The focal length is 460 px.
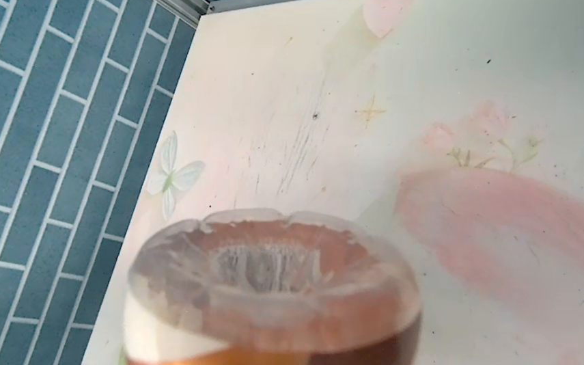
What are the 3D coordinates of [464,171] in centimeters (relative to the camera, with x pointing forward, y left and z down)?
(34.0, -12.2, -0.7)

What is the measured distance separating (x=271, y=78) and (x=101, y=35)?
261 mm

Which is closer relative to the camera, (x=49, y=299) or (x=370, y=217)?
(x=370, y=217)

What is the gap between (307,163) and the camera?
0.437m

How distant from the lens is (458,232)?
0.330 m

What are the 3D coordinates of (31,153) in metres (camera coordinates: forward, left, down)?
(0.553, 0.326, -0.033)

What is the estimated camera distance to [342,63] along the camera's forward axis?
44.4 centimetres

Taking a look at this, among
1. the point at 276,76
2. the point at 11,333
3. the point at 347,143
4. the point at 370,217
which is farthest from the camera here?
the point at 11,333

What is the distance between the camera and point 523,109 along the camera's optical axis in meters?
0.325

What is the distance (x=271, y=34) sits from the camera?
52.4 centimetres

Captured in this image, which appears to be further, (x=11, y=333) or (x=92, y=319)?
(x=92, y=319)

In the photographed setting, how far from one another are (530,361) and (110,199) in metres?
0.539

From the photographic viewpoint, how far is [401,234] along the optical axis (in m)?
0.356

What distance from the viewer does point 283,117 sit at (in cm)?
47.5

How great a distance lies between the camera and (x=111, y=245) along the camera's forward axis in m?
0.649

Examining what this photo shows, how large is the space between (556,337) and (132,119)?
0.553 metres

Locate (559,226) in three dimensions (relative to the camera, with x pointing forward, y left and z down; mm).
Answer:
(292, -161, 24)

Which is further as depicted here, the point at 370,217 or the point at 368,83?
the point at 368,83

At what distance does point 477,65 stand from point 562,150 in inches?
3.43

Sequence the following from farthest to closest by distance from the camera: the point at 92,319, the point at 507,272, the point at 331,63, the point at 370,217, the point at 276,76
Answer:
the point at 92,319 → the point at 276,76 → the point at 331,63 → the point at 370,217 → the point at 507,272

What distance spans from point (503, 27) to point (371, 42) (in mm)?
113

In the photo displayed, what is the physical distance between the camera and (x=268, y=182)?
0.464m

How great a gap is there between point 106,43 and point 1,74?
13.6 cm
